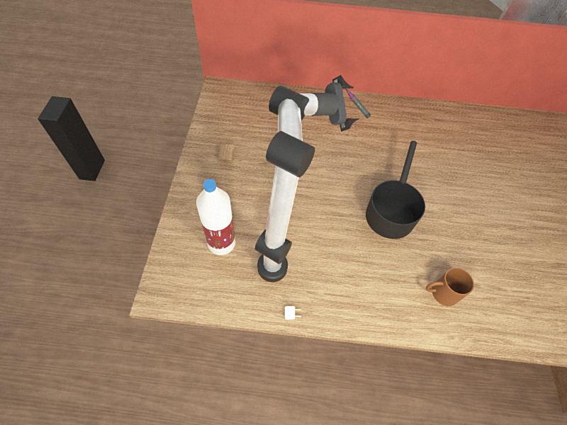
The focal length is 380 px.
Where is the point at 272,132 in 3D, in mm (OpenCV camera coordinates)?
(-42, -310, 1454)

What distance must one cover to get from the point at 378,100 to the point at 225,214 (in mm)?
927

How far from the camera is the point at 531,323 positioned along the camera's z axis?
43.13 inches

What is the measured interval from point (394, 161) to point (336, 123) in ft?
1.587

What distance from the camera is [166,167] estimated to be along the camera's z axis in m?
2.333

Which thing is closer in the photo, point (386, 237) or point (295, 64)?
point (386, 237)

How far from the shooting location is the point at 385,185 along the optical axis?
1.244 meters

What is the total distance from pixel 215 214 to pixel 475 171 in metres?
0.992

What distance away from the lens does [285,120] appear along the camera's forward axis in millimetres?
823

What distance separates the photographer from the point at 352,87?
1040mm

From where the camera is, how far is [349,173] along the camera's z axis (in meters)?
1.361

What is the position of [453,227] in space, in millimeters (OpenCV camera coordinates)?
(570, 49, 1260)

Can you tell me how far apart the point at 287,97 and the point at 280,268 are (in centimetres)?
49.1

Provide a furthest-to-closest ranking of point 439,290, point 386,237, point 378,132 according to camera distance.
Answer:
1. point 378,132
2. point 386,237
3. point 439,290

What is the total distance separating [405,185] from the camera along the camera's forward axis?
123.9cm

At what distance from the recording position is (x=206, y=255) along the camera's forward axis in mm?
1166

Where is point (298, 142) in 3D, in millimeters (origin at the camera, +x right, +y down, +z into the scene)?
(30, -138, 743)

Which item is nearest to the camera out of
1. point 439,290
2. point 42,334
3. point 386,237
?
point 439,290

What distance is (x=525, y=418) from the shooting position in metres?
1.675

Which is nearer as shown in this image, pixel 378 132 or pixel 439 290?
pixel 439 290

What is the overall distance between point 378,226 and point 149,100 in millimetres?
2079

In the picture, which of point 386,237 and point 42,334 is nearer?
point 386,237

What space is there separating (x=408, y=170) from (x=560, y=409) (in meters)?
1.401
